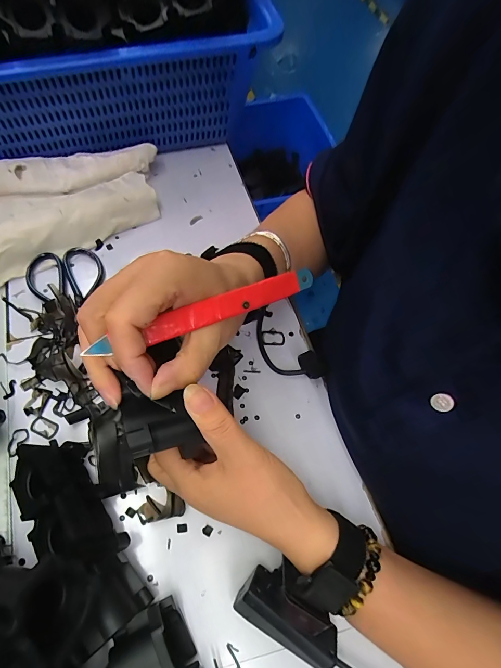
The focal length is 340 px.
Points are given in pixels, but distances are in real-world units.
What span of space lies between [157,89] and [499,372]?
0.437 meters

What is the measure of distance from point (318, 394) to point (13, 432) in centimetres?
29.0

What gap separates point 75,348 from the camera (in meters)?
0.308

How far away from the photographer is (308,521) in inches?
7.79

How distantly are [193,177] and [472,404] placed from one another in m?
0.431

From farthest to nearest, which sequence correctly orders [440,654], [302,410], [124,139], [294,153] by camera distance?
[294,153] → [124,139] → [302,410] → [440,654]

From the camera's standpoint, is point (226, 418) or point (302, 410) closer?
point (226, 418)

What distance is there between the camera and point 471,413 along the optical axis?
0.640 feet

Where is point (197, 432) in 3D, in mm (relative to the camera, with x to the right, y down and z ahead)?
(-34, 64, 198)

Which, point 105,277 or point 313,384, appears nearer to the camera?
point 313,384

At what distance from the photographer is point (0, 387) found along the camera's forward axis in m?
0.291

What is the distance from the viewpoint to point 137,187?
421 mm

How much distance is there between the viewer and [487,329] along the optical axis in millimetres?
199

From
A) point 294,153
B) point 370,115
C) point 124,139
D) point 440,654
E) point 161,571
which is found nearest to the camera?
point 440,654

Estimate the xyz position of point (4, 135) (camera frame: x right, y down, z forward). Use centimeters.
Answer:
(-28.3, -21.6, 40.0)

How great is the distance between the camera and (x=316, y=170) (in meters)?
0.370

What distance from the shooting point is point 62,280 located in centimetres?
36.7

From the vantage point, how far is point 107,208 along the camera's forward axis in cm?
40.0

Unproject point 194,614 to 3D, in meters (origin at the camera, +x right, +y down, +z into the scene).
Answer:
(-0.042, 0.214, 0.212)

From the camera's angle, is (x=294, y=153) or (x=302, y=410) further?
(x=294, y=153)

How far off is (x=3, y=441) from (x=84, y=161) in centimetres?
34.1

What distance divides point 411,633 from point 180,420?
194mm

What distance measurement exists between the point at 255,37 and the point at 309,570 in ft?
1.642
